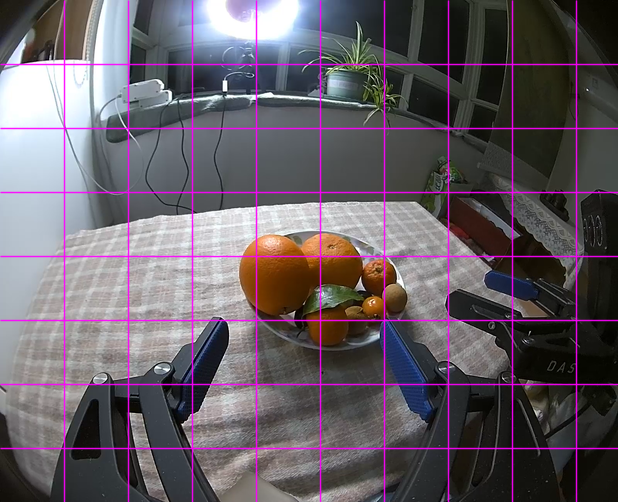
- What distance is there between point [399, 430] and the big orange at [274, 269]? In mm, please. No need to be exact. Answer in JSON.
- {"estimate_mm": 181}
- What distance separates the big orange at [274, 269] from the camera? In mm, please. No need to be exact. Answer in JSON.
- {"estimate_mm": 188}
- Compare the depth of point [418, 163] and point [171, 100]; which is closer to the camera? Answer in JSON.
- {"estimate": "point [171, 100]"}
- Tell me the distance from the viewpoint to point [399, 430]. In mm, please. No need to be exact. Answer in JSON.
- {"estimate_mm": 155}
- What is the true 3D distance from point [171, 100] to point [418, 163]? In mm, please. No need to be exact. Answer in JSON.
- {"estimate_mm": 880}
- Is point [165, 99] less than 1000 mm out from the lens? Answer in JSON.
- {"estimate": true}
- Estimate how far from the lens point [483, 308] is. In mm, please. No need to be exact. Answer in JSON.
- {"estimate_mm": 112}
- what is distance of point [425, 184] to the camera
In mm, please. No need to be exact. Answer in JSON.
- {"estimate_mm": 889}
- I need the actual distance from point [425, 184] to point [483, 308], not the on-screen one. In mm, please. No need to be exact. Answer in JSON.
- {"estimate_mm": 943}
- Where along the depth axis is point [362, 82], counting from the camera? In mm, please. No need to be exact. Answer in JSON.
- {"estimate_mm": 590}
